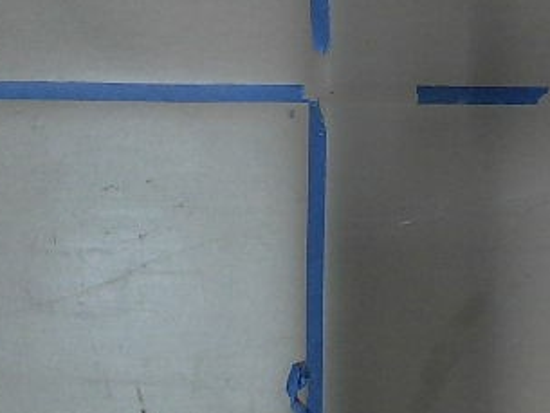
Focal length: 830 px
* **pixel [489, 4] distance from viewpoint:** 45.3cm
* **pixel [44, 98] observed depth:** 47.3cm
* **pixel [439, 341] to pixel [404, 226] straight line:** 7.4cm
* **measured distance pixel [485, 4] to pixel [44, 98]:** 25.1cm
